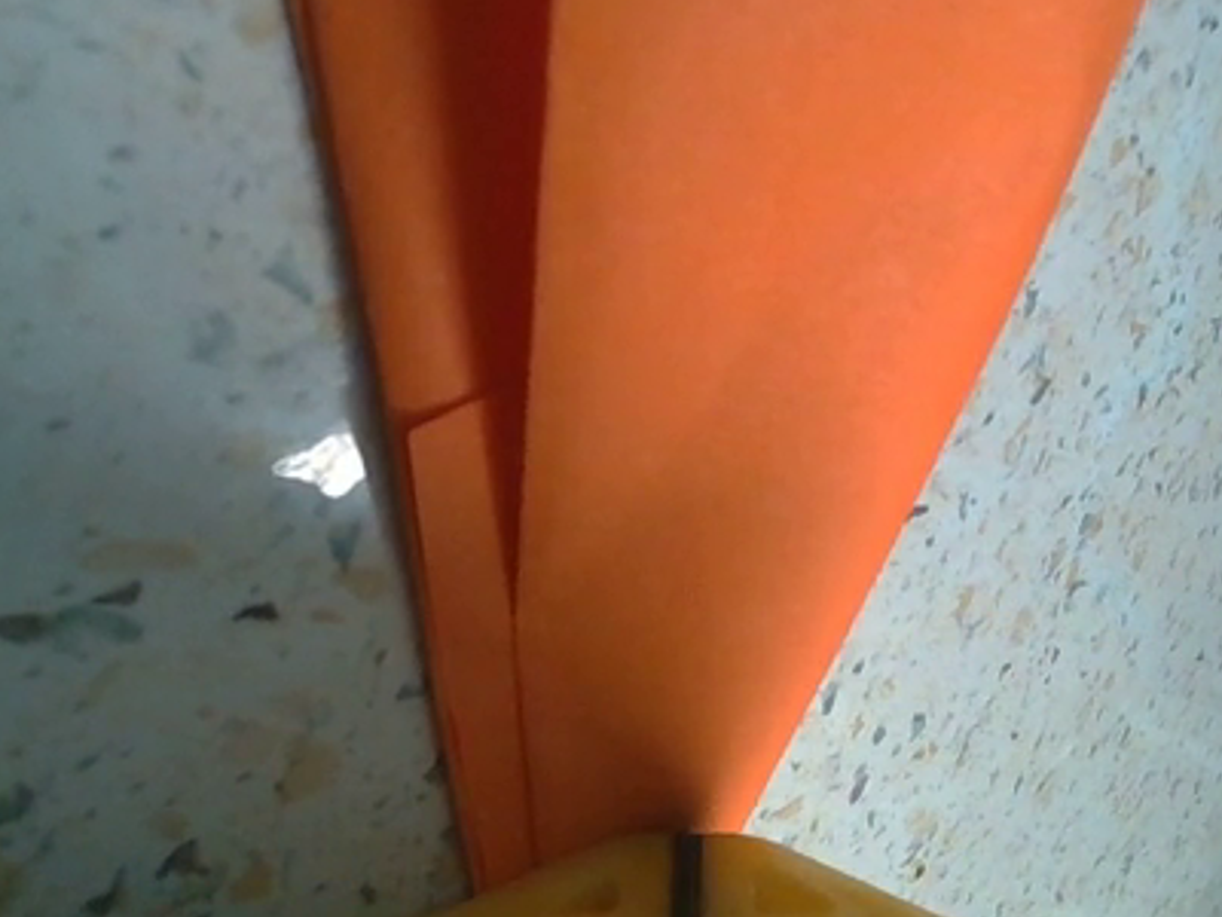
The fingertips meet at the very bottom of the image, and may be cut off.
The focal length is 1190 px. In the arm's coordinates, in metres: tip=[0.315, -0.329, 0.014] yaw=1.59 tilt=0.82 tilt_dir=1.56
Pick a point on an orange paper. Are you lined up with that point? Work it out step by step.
Orange paper: at (713, 38)
Spot straight below the gripper: (652, 875)
Offset right in the picture ~ -0.001 m
Offset up in the picture ~ 0.065 m
Picture right, in the arm's axes = (cos(yaw), sin(yaw)) = (cos(1.59), sin(1.59)) = (-0.019, 1.000)
Picture up, in the arm's axes = (-sin(yaw), cos(yaw)) = (-1.000, -0.019)
Move = offset right * picture right + offset up * picture up = -0.001 * (-0.019, 1.000) + 0.065 * (-1.000, -0.019) = (-0.065, -0.002) m
Goal = tip + move = (0.315, -0.329) + (-0.065, -0.002) = (0.250, -0.331) m
Length of the move = sqrt((-0.065)**2 + (-0.002)**2) = 0.065 m
Lined up (within 0.02 m)? 0.065 >= 0.02, so no
